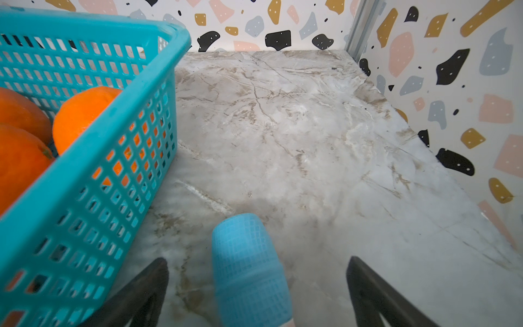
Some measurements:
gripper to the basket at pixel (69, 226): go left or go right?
Left.

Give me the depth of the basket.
Around 8.4 centimeters.

